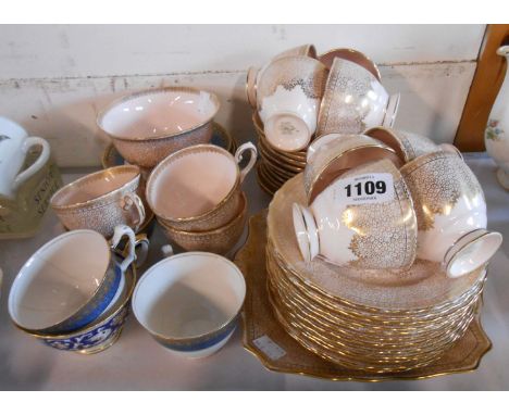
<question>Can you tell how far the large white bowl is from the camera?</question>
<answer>Approx. 62.0 cm</answer>
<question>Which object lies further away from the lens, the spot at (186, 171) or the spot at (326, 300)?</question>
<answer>The spot at (186, 171)</answer>
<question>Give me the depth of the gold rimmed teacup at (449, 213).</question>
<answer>Approx. 39.6 cm</answer>
